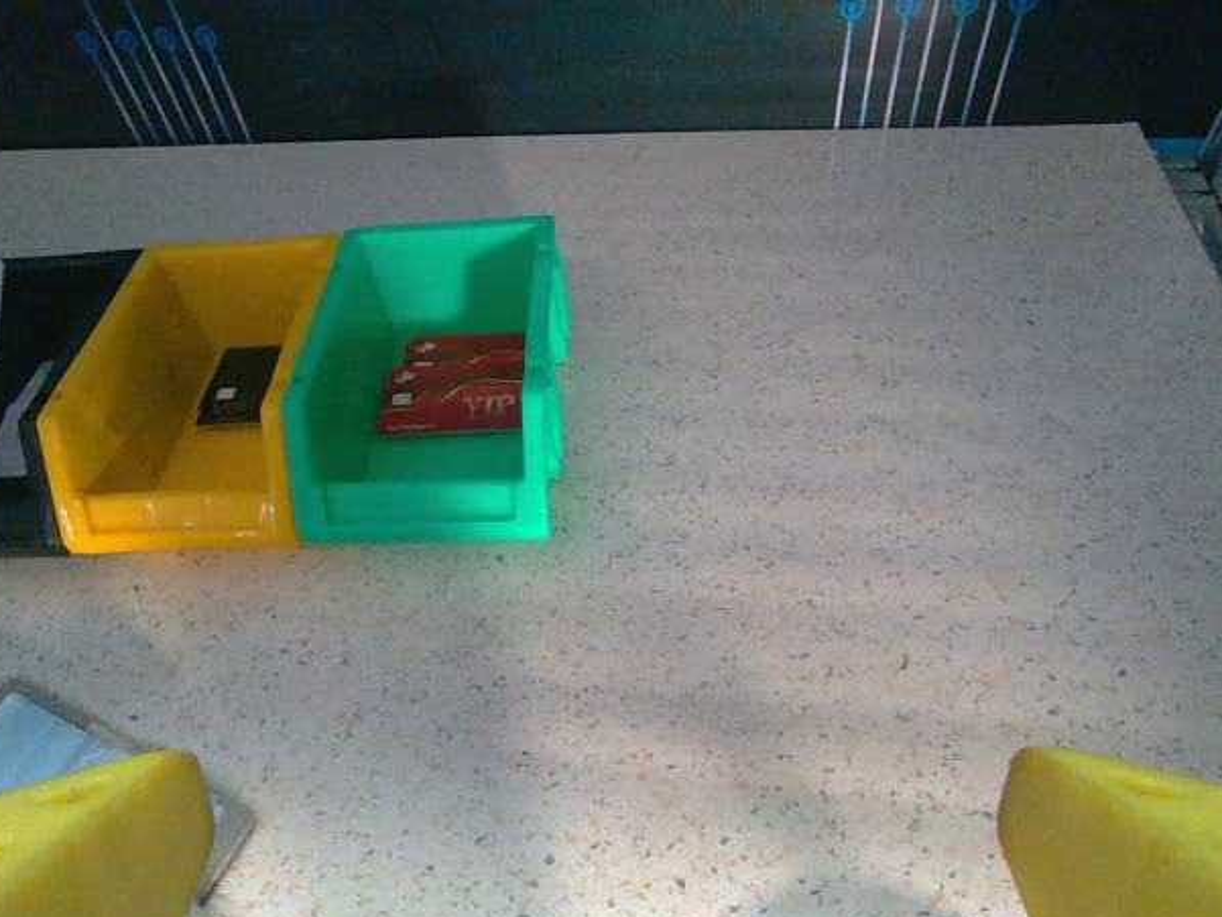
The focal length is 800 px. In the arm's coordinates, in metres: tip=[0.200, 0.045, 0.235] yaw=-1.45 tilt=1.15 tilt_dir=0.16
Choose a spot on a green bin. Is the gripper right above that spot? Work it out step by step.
Green bin: at (425, 497)
Going straight down, the gripper lands: below the picture
Error right in the picture: about -0.095 m
Error up in the picture: about 0.201 m
Picture right, in the arm's axes = (cos(yaw), sin(yaw)) = (cos(-1.45), sin(-1.45)) = (0.121, -0.993)
Picture up, in the arm's axes = (-sin(yaw), cos(yaw)) = (0.993, 0.121)
Move = error right * picture right + error up * picture up = -0.095 * (0.121, -0.993) + 0.201 * (0.993, 0.121) = (0.188, 0.119) m
Target = tip + move = (0.200, 0.045) + (0.188, 0.119) = (0.388, 0.164) m
Length of the move = sqrt(0.188^2 + 0.119^2) = 0.222 m
Lined up (within 0.02 m)? 0.222 >= 0.02, so no
